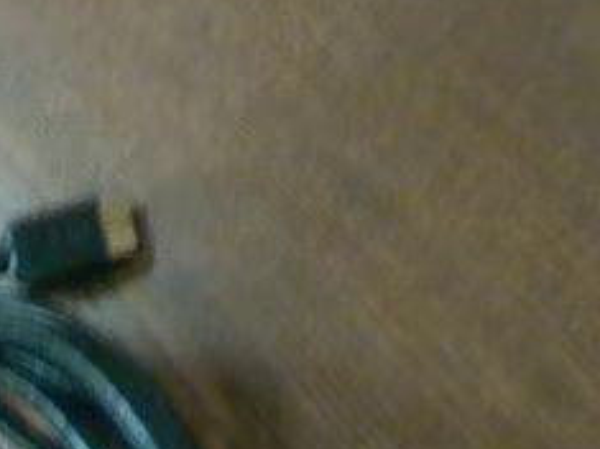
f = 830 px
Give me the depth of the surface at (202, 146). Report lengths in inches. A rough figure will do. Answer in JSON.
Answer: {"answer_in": 8}
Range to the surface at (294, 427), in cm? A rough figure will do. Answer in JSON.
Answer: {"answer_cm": 17}
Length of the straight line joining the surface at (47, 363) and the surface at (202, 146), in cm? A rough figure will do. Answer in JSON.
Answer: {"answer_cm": 6}
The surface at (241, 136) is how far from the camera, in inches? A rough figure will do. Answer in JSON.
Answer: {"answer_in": 8}
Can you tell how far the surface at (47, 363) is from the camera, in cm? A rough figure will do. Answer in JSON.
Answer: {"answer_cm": 16}
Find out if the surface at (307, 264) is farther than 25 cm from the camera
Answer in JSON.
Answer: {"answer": false}
